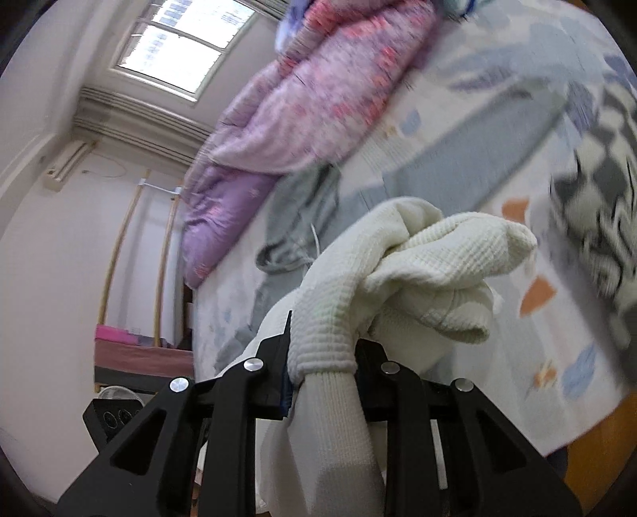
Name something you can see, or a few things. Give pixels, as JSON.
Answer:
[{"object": "black-and-white checked garment", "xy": [597, 191]}, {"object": "window", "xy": [183, 43]}]

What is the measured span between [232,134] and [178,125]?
6.881 ft

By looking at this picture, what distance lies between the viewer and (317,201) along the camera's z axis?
2.079 feet

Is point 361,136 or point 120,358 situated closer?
point 361,136

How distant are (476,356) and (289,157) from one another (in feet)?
2.28

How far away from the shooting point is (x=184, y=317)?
169.2 centimetres

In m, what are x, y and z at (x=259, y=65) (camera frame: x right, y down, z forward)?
(-0.693, -2.320, 2.178)

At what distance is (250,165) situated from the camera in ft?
2.63

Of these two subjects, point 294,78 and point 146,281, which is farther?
point 146,281

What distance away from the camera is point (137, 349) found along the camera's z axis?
1208 mm

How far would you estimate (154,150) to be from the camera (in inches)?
101.26

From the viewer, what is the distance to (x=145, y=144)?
7.985ft

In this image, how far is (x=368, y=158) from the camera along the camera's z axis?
0.55m

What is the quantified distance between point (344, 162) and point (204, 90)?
113.52 inches

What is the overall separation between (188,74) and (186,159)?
4.047ft

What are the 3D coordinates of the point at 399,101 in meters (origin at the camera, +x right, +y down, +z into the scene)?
(0.212, -0.410, 0.514)

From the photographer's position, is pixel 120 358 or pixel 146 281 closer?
pixel 120 358

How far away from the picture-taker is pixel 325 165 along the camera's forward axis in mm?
627
